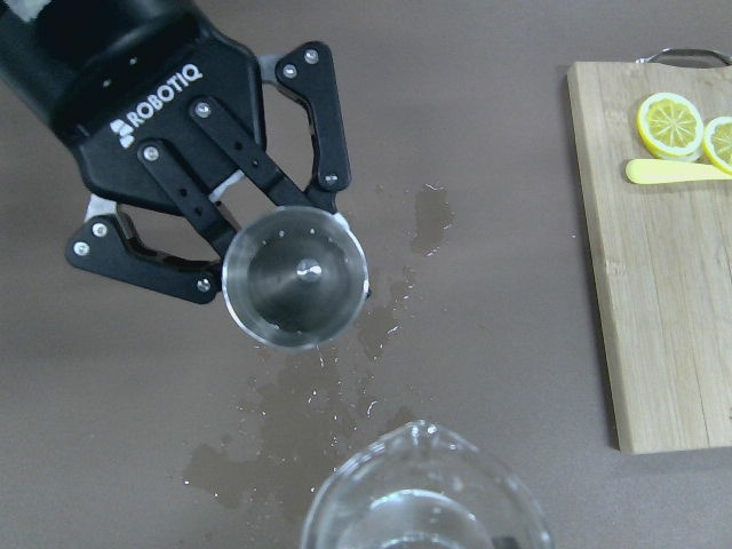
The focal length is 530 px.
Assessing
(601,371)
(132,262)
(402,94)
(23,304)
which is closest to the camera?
(132,262)

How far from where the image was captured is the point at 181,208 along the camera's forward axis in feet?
0.653

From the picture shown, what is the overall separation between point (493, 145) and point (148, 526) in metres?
0.398

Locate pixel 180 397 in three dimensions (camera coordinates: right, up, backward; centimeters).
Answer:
(-13.7, -9.1, -38.8)

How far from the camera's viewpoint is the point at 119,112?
7.35 inches

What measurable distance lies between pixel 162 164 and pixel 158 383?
0.246 m

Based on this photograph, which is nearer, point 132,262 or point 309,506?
point 132,262

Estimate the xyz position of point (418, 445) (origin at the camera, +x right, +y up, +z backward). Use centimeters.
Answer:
(3.8, -12.9, -39.6)

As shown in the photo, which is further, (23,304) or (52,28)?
(23,304)

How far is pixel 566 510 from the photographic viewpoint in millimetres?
398

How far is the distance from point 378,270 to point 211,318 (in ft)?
0.440

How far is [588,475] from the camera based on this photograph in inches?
15.95

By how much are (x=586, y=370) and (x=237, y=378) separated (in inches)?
10.76

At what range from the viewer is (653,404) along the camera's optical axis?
1.327 ft

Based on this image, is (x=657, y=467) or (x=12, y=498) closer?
(x=12, y=498)

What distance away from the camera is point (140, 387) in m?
0.387

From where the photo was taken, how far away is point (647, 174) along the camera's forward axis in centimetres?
43.5

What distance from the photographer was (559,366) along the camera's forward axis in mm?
421

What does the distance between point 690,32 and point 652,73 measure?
0.277 feet

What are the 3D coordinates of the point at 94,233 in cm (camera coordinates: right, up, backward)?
(-9.9, 1.4, -19.1)

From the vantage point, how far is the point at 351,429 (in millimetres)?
395

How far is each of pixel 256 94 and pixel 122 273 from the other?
3.25 inches

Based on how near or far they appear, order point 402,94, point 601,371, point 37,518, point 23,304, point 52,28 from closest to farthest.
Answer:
1. point 52,28
2. point 37,518
3. point 23,304
4. point 601,371
5. point 402,94
